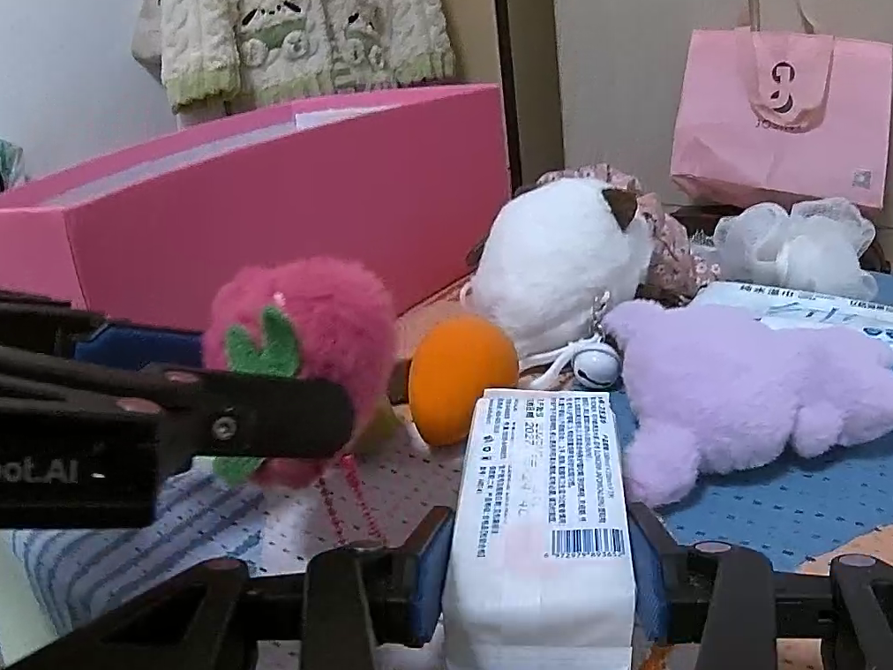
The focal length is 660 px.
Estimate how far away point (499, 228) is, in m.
0.286
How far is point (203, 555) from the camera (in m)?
0.190
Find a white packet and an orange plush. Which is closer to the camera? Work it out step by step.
White packet: at (537, 599), depth ≈ 12.2 cm
Orange plush: at (464, 356), depth ≈ 23.7 cm
Compare the depths: 12.2 < 23.7
Answer: white packet
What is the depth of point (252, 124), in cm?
45.3
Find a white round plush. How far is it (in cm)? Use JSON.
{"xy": [557, 248], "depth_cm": 26.7}
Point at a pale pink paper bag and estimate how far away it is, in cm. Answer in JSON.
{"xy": [783, 116], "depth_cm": 84.2}
